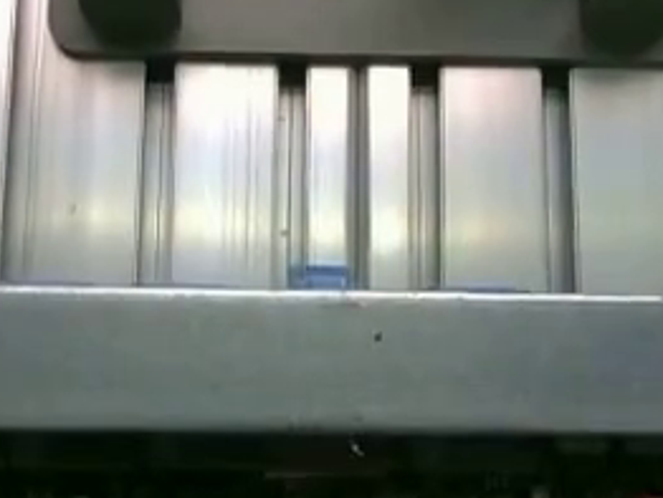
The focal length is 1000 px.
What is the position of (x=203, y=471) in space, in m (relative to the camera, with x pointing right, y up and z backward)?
(-0.033, -0.058, -0.258)

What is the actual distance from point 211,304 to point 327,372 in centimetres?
1.6

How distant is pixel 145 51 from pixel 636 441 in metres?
0.22

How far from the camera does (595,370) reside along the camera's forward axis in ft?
0.39

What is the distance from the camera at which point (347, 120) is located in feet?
0.99

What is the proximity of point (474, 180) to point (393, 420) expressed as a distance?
7.56 inches

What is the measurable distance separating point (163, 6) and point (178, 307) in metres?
0.19

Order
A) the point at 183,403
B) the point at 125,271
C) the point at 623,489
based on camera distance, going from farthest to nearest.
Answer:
the point at 125,271
the point at 623,489
the point at 183,403

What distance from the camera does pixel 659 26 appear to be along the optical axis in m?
0.30

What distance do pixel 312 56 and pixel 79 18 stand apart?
0.07 meters

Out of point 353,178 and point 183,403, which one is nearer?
point 183,403

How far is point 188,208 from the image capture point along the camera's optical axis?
292mm

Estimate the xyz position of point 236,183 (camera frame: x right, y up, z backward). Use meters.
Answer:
(-0.028, 0.019, -0.295)

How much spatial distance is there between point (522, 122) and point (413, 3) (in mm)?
49

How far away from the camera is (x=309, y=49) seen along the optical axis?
30.0cm

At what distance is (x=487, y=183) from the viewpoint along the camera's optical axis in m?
0.30

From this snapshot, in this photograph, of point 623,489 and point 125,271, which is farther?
point 125,271

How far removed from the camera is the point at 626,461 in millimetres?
263

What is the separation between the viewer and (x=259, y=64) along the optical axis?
0.996ft

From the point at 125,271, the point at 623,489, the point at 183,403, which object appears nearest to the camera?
the point at 183,403

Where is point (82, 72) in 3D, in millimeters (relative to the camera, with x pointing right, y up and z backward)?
(-75, 53, -300)

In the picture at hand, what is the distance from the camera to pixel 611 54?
30.7 cm
